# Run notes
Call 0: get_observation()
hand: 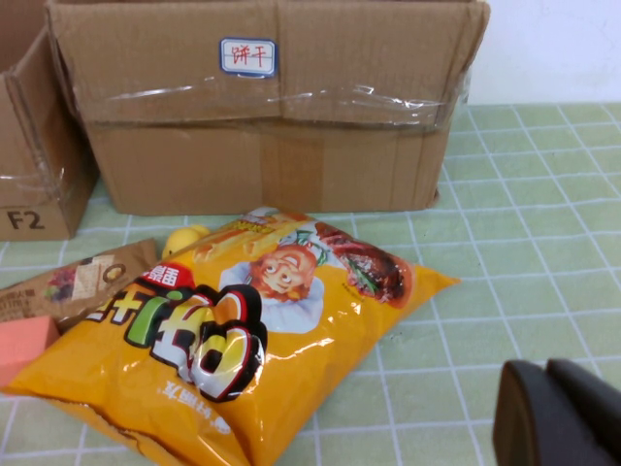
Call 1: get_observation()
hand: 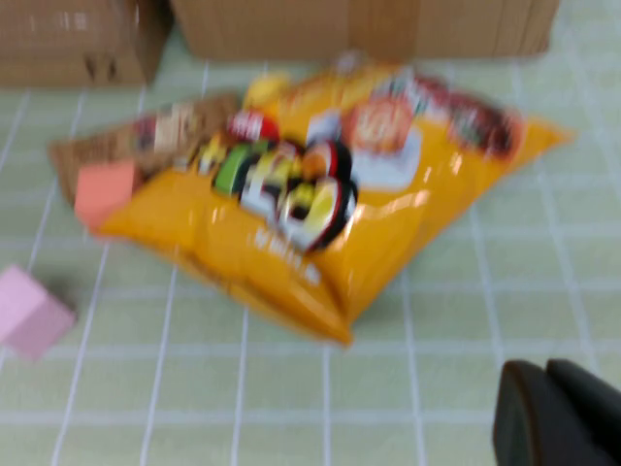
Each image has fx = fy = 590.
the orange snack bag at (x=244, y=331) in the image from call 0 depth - 34.0 cm
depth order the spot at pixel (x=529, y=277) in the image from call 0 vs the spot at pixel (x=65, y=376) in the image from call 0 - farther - the spot at pixel (x=529, y=277) in the image from call 0
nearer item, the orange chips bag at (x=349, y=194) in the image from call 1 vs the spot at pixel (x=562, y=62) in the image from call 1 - the orange chips bag at (x=349, y=194) in the image from call 1
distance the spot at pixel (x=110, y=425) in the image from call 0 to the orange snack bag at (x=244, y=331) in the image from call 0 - 8.6 cm
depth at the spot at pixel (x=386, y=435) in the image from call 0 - 37.3 cm
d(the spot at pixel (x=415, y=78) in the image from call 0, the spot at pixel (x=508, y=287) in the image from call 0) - 17.8 cm
